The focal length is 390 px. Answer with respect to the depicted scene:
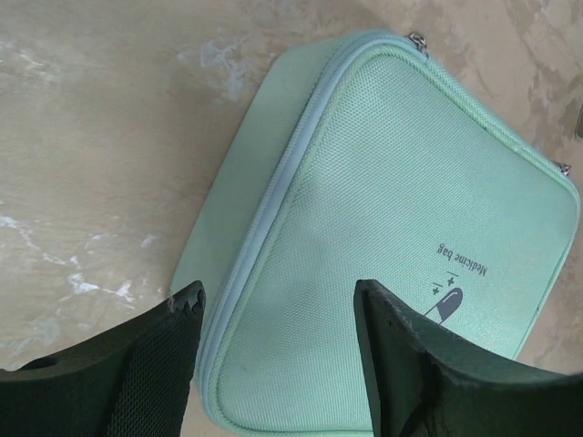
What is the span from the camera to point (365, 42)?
7.21 inches

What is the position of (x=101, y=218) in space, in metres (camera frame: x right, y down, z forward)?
(-0.115, 0.000, 0.241)

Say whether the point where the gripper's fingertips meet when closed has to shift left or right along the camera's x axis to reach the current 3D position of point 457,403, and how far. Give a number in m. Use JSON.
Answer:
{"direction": "right", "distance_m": 0.030}

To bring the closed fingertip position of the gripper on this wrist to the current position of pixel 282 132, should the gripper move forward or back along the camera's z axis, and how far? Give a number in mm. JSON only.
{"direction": "forward", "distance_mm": 48}

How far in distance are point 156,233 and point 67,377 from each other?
20.1cm

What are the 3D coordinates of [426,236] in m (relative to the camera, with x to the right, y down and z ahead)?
(0.076, 0.010, 0.218)

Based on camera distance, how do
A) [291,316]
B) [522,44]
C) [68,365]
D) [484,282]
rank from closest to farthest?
[68,365] → [291,316] → [484,282] → [522,44]

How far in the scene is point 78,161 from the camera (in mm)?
228

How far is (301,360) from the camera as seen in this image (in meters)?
0.208

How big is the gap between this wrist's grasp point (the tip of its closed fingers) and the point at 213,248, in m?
0.086

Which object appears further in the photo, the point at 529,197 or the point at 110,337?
the point at 529,197

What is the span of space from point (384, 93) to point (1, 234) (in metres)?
0.221

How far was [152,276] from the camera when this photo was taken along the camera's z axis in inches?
10.41

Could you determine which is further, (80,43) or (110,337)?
(80,43)

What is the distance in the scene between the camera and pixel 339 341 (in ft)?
0.700

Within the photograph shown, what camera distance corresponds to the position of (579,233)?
47.1cm

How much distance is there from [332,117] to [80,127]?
0.473ft

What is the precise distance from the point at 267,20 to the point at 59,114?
13.5cm

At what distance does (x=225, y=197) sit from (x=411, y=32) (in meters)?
0.194

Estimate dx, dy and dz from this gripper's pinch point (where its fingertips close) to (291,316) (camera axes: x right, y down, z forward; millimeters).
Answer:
(2, 23, 50)

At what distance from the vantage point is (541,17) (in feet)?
1.138

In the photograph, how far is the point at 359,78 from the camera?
18.2 cm

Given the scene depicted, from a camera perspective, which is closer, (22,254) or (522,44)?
(22,254)

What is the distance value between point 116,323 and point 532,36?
0.422m

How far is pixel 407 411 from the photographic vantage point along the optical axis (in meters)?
0.094

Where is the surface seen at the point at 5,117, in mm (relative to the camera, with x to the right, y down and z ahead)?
(-149, -53, 209)

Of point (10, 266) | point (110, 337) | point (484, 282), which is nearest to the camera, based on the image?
point (110, 337)
